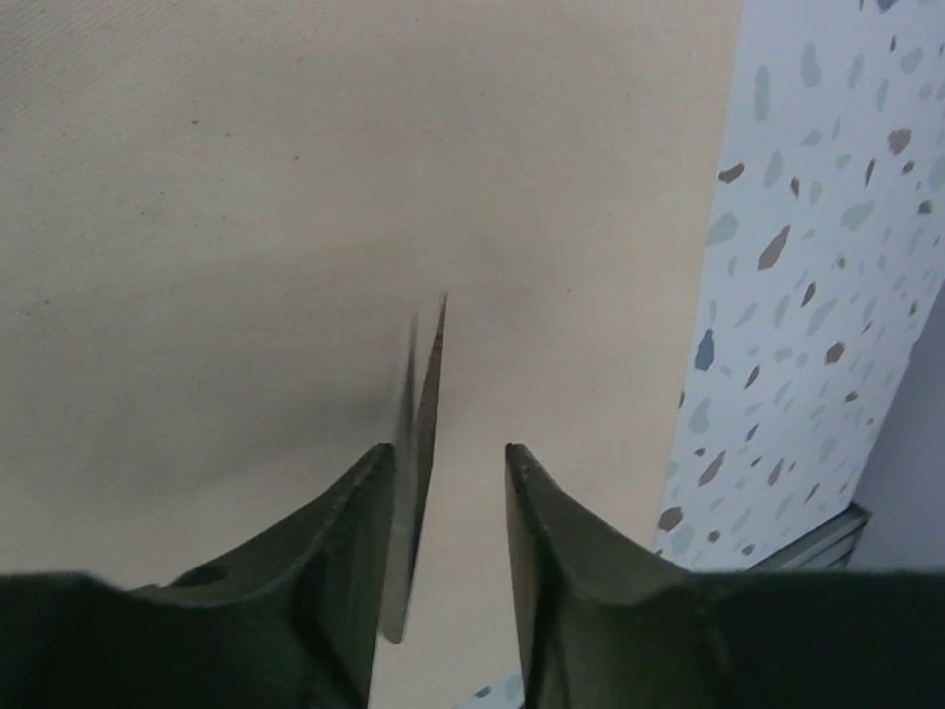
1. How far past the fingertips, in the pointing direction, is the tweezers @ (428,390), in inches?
The approach depth from the fingertips to the tweezers @ (428,390) is about 1.2 inches.
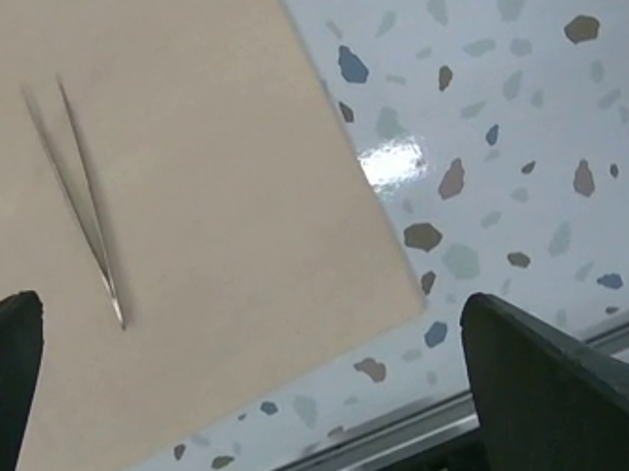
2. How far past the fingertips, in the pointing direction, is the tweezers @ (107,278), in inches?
The approach depth from the fingertips to the tweezers @ (107,278) is about 5.5 inches.
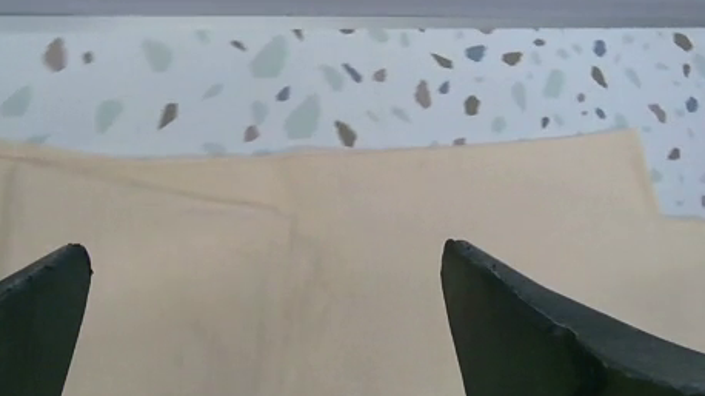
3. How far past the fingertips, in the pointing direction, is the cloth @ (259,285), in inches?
The approach depth from the fingertips to the cloth @ (259,285) is about 3.7 inches.
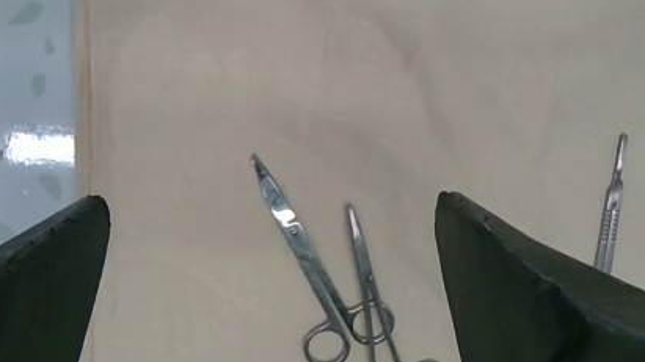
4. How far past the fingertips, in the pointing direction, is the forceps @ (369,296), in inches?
The approach depth from the fingertips to the forceps @ (369,296) is about 2.7 inches.
